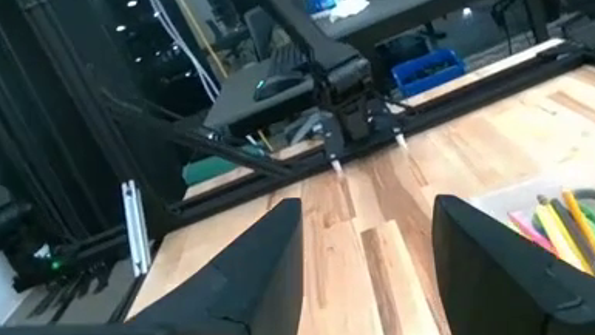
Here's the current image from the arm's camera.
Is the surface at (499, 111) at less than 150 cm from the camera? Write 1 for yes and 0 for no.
1
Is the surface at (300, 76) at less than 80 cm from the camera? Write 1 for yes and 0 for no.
0
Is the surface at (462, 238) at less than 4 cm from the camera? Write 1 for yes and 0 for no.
0
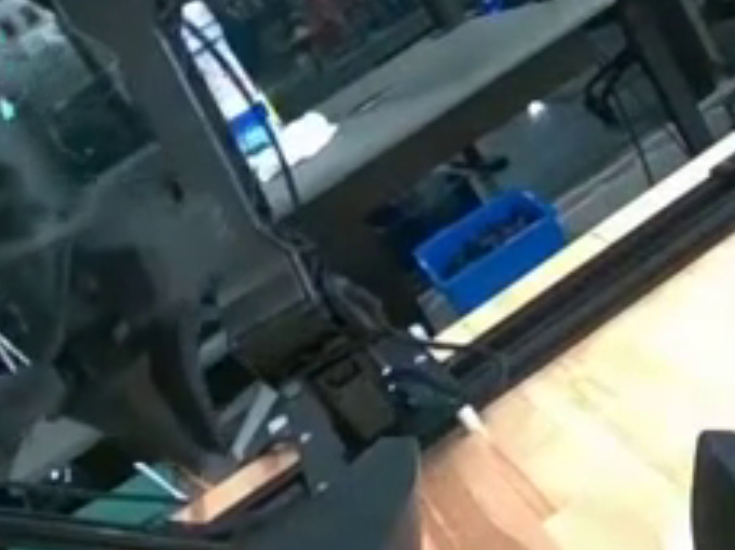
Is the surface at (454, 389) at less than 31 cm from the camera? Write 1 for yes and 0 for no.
0
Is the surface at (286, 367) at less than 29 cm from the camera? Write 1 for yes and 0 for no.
0
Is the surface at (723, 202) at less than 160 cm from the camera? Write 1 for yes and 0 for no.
1
